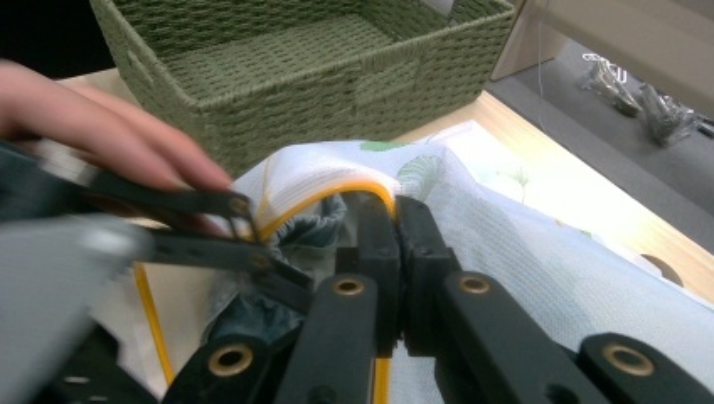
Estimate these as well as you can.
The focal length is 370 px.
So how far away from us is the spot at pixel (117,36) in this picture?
About 13.0 inches

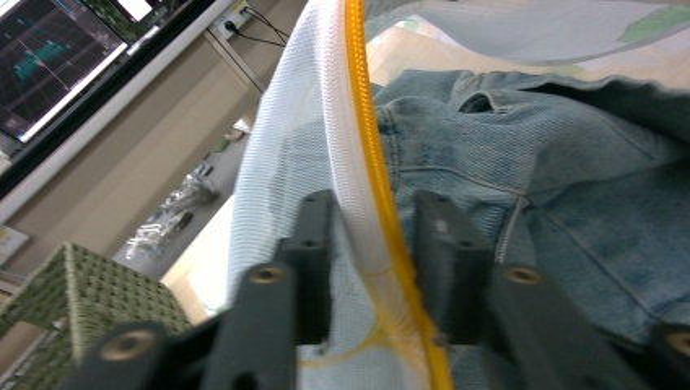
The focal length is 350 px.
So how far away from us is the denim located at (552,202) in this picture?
About 8.2 inches

